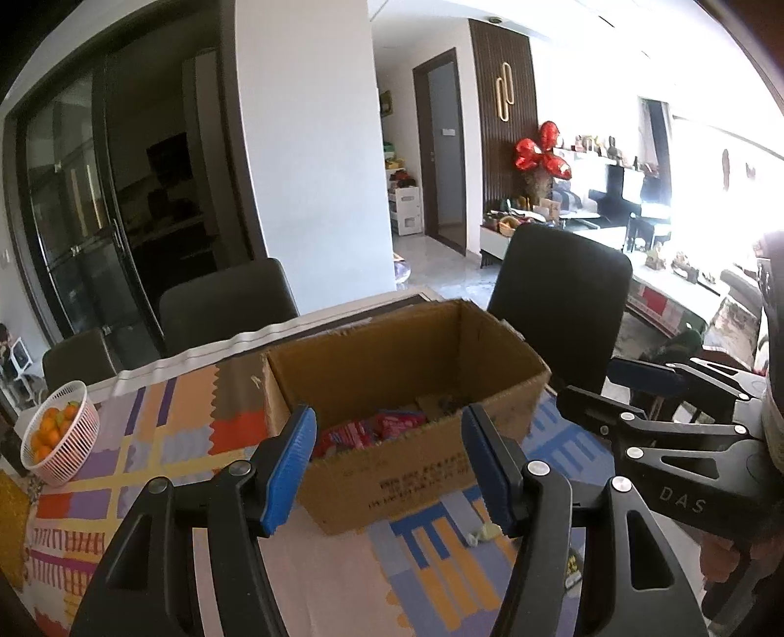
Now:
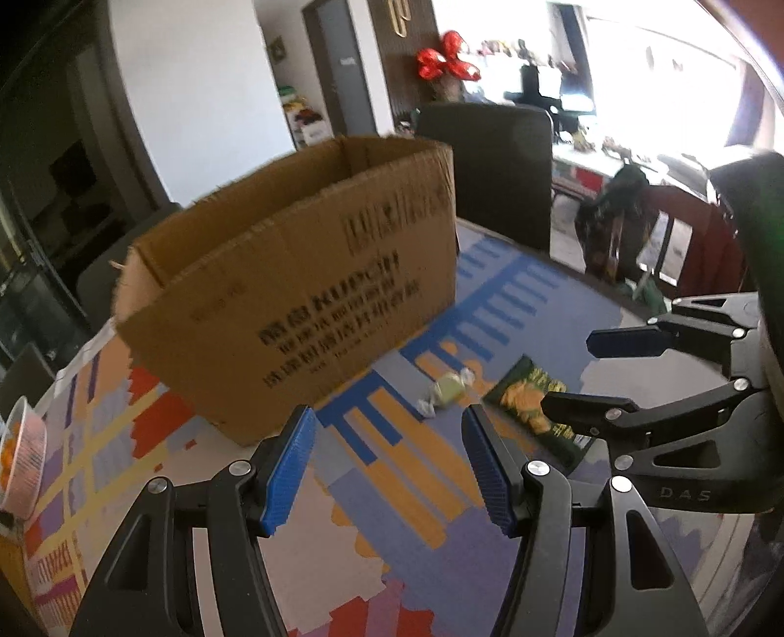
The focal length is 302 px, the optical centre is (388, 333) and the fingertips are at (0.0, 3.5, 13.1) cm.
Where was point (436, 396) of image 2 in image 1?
[481, 533]
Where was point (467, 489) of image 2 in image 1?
[482, 597]
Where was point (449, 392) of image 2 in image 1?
[491, 533]
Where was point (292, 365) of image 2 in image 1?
[391, 498]
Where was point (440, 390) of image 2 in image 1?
[485, 530]
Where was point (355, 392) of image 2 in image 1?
[423, 515]
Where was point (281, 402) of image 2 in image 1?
[372, 515]
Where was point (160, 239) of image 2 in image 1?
[291, 356]
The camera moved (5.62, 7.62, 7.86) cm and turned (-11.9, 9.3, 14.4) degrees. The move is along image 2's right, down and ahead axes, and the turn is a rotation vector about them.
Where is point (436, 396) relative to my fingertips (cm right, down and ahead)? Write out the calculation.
Match in image 1: (481, 533)
Lens distortion: too large to triangulate
Estimated depth ≈ 21.4 cm
Right of the camera ≈ 3.5 cm
Down from the camera ≈ 4.6 cm
From the fingertips = (right, down, depth) - fingertips = (3.5, 4.6, 21.4) - (0.0, 3.5, 13.1) = (3.5, 1.1, 8.3) cm
If I closed now, would that point be between the fingertips? no
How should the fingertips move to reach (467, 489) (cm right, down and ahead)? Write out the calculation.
Match in image 1: (482, 597)
Lens distortion: too large to triangulate
Estimated depth ≈ 17.3 cm
Right of the camera ≈ 5.2 cm
Down from the camera ≈ 10.2 cm
From the fingertips = (right, down, depth) - fingertips = (5.2, 10.2, 17.3) - (0.0, 3.5, 13.1) = (5.2, 6.7, 4.2) cm
If I closed now, would that point be between the fingertips? no
